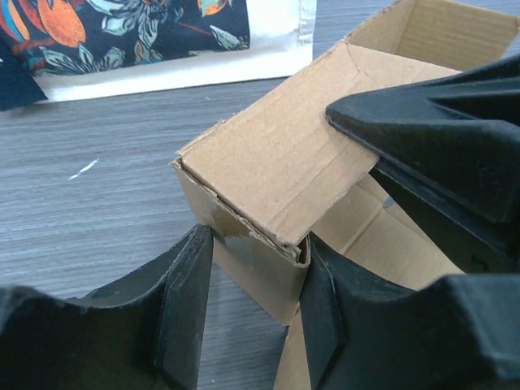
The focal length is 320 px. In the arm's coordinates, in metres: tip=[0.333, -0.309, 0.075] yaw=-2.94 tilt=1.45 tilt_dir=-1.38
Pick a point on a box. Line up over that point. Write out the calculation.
Box: at (271, 175)
Where the gripper would land: (253, 235)
Error right in the picture ≈ 0.005 m
Error up in the picture ≈ 0.002 m
Picture right, in the arm's axes = (cos(yaw), sin(yaw)) = (cos(-2.94), sin(-2.94)) = (-0.980, -0.200)
Picture up, in the arm's axes = (-sin(yaw), cos(yaw)) = (0.200, -0.980)
Move = error right × picture right + error up × picture up = 0.005 × (-0.980, -0.200) + 0.002 × (0.200, -0.980) = (-0.004, -0.003) m
Goal = tip + move = (0.333, -0.309) + (-0.004, -0.003) = (0.329, -0.312) m
Length of the move = √((-0.004)² + (-0.003)²) = 0.005 m
Lined up to begin with (within 0.02 m)? 0.005 < 0.02, so yes
